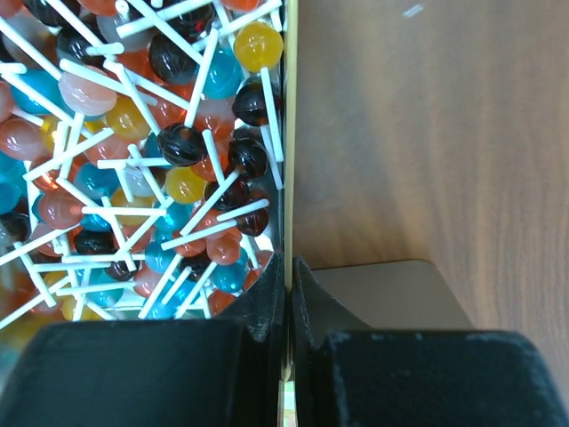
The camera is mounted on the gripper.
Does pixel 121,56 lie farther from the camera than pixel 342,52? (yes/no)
no
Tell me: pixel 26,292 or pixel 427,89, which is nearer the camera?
pixel 427,89
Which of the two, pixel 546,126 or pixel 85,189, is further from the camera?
pixel 546,126
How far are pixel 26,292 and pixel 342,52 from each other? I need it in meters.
around 0.184 m
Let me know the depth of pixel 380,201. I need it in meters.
around 0.168 m
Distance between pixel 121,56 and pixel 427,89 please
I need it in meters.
around 0.111 m
